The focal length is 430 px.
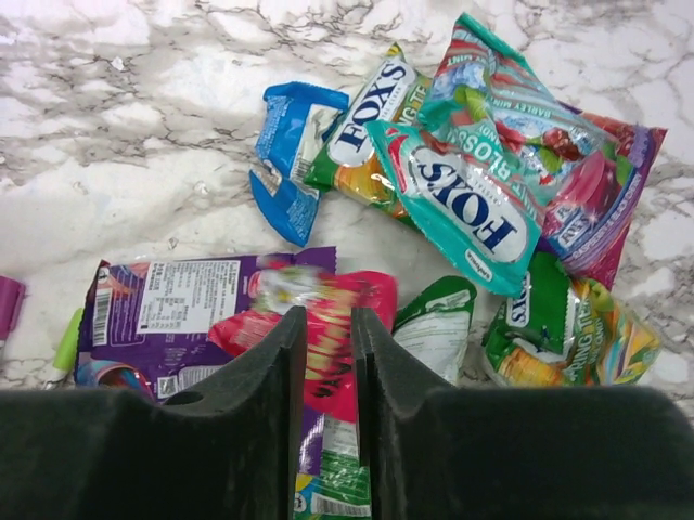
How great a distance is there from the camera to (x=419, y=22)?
1.171 feet

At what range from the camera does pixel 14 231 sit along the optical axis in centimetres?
29.5

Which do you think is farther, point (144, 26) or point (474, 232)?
point (144, 26)

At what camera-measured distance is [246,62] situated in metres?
0.336

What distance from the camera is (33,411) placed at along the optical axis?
37 mm

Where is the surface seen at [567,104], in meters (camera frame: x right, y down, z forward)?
(0.182, -0.132, 0.353)

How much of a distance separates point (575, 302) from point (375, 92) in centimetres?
19.4

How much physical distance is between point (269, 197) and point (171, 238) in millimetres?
79

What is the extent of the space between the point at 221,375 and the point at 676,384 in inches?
14.07

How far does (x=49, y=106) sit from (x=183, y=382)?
1.088 ft

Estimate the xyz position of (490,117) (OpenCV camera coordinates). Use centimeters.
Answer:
(7.9, -8.1, 23.7)

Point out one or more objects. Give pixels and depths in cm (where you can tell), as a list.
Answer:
- purple packet [184, 303]: 26.7 cm
- blurred red-pink packet [336, 325]

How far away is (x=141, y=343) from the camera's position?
0.846 ft

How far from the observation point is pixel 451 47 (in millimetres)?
268

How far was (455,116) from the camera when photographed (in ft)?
0.812

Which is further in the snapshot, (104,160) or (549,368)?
(104,160)

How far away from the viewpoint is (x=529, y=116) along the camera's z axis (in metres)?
0.270
